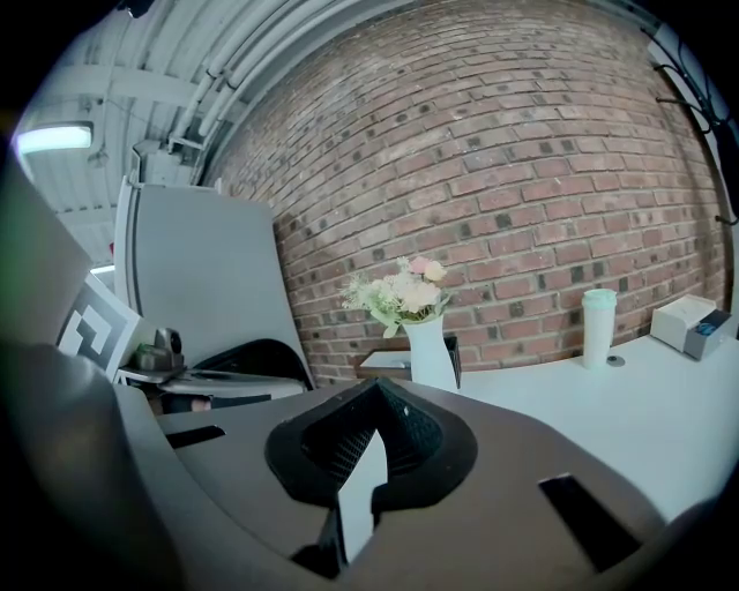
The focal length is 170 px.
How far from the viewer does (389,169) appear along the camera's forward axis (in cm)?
46.2

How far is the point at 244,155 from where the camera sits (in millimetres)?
776

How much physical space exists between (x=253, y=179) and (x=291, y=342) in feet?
2.980

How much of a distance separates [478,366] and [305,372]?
0.592m

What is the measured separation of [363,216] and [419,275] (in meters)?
0.321

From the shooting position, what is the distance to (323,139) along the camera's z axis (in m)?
0.531

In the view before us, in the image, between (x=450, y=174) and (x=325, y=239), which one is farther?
(x=325, y=239)

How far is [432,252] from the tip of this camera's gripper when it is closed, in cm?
42.2

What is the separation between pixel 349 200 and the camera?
53.6 cm

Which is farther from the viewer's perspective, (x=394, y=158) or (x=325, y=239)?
(x=325, y=239)

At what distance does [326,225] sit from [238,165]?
0.969 metres

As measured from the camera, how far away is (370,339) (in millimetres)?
595

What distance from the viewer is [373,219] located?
51.2 cm

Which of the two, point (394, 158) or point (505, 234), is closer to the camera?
point (505, 234)

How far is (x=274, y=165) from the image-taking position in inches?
26.19

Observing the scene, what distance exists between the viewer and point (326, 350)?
0.700 m

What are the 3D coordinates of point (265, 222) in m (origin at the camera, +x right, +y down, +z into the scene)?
(-0.445, -0.287, 0.602)

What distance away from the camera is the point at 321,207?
0.587m

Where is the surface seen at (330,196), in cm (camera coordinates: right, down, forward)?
(-16.1, -34.5, 56.4)

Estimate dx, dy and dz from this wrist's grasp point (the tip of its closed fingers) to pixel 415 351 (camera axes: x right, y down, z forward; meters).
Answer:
(0.081, 0.057, 0.212)

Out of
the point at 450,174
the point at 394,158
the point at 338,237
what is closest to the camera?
the point at 450,174

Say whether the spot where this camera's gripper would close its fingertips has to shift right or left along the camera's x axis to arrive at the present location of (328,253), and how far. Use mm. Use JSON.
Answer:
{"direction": "left", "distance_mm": 164}

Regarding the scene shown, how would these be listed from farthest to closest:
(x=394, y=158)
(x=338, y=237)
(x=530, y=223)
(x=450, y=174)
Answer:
(x=338, y=237), (x=394, y=158), (x=450, y=174), (x=530, y=223)

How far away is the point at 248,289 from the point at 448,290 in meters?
0.643

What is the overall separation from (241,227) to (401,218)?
1.837 feet

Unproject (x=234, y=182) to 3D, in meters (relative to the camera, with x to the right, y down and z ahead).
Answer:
(-0.932, -0.732, 0.848)

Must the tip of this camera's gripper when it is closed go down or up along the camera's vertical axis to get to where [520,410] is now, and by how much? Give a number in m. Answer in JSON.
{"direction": "down", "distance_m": 0.192}
